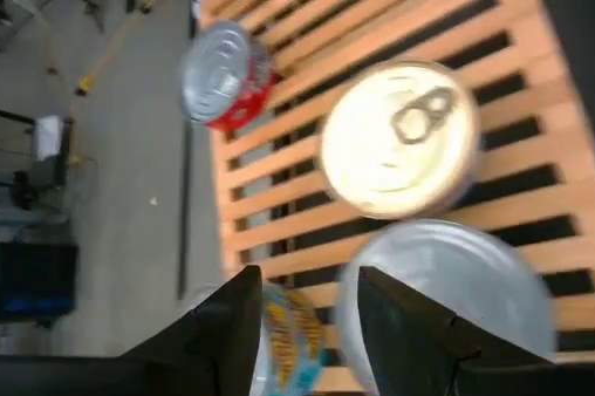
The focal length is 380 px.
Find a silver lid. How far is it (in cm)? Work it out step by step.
Location: (217, 62)
Edges: (191, 118), (237, 25)
Apparent size = sqrt((237 - 191)^2 + (118 - 25)^2) = 104 px
Physical size ≈ 8.2 cm
Distance from the camera = focal length * physical size / apparent size = 380 * 8.2 / 104 = 30.0 cm
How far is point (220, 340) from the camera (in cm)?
6.3
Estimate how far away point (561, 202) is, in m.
0.185
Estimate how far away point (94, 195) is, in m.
2.459
